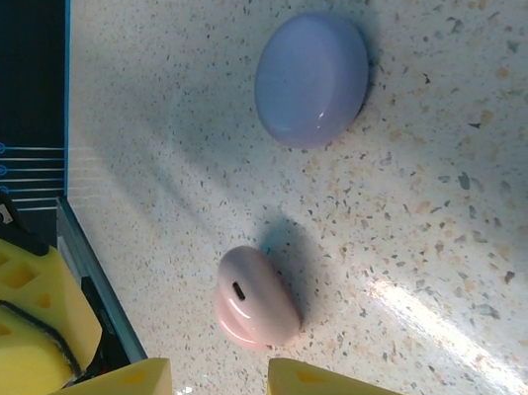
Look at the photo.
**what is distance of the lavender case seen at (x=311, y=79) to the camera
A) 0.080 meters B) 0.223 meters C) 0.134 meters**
C)

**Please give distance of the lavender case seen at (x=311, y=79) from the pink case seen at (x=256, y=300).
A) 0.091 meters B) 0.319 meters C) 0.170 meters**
A)

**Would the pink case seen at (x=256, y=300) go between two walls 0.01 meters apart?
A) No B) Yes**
A)

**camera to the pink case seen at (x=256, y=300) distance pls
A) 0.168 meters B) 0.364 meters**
A)

